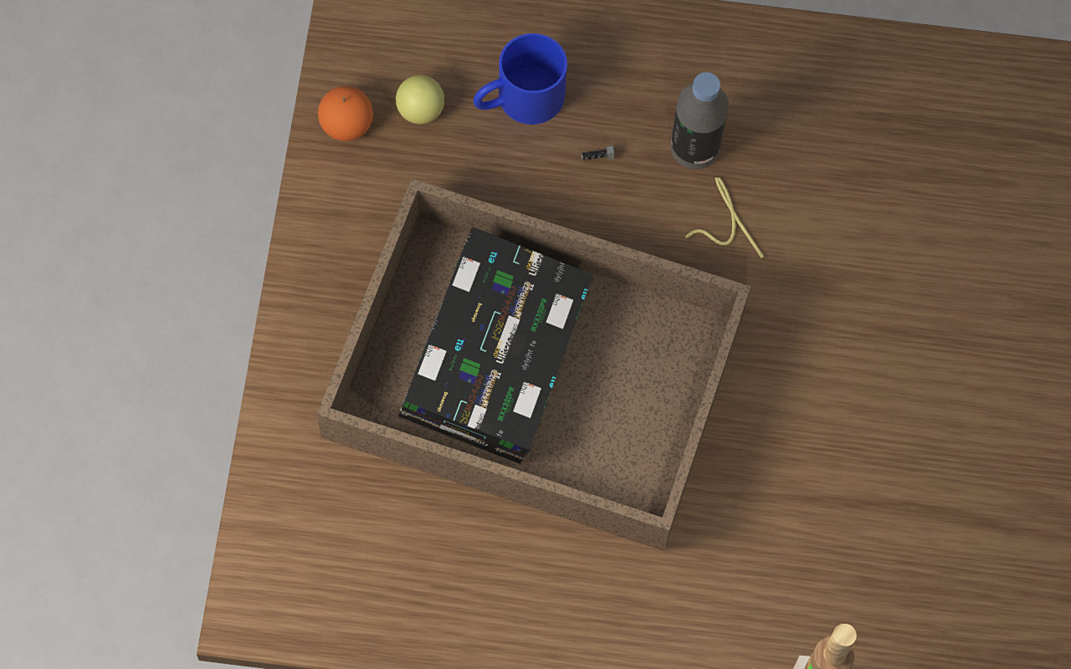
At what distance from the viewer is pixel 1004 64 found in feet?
9.45

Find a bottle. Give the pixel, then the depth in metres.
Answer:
(699, 122), 2.715 metres

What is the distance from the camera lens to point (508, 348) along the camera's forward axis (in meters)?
2.65

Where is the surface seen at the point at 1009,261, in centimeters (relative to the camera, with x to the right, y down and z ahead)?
(54.6, -8.4, 278.2)

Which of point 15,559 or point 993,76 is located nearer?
point 993,76

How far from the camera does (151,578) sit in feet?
11.35

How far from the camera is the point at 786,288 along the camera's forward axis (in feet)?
9.07

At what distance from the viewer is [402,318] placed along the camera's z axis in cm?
273.5

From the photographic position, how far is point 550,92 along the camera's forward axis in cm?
277.4

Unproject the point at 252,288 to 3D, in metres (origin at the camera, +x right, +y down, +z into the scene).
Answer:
(-0.426, -0.070, 3.634)

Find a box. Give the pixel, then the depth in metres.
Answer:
(496, 345), 2.651 metres

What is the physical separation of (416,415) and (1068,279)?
770 mm

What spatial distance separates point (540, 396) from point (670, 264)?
21.1cm

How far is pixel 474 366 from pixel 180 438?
3.335ft

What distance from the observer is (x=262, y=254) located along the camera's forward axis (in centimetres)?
365.5

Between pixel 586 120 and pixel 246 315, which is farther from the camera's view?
pixel 246 315

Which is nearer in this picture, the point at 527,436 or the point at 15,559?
the point at 527,436

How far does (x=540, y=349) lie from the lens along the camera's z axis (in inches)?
104.69

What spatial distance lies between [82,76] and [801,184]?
4.624ft
